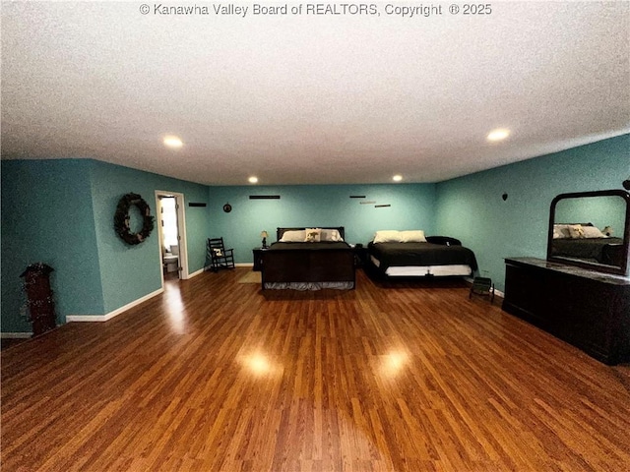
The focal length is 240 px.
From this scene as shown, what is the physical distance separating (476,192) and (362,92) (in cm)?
444

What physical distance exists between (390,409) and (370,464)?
46 cm

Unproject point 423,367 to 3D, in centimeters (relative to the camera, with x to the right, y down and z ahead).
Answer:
(102, 123, 229)

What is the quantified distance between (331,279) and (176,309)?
265 cm

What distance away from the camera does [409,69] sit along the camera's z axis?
4.33 ft

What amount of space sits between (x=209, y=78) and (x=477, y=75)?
1531mm

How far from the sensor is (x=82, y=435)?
1629 mm

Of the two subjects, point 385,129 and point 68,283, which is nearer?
point 385,129

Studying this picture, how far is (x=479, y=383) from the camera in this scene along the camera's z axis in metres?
2.04

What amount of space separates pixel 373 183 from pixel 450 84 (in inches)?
202

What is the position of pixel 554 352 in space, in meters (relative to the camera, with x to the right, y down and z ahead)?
(2.44, 1.19, 2.49)

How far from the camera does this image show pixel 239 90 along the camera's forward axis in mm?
1543

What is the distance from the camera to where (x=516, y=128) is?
2283 mm

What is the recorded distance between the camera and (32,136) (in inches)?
91.6

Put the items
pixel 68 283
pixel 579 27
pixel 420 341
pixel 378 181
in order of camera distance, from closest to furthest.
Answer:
1. pixel 579 27
2. pixel 420 341
3. pixel 68 283
4. pixel 378 181

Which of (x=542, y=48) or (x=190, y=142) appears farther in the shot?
(x=190, y=142)

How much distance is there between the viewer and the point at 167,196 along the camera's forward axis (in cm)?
525

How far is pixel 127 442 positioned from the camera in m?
1.57

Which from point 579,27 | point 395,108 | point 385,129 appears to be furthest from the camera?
point 385,129

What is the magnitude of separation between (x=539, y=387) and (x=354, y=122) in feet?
8.76

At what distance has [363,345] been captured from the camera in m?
2.69

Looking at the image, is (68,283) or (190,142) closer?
(190,142)

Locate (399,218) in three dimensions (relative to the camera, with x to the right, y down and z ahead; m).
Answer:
(2.33, -0.48, 6.77)
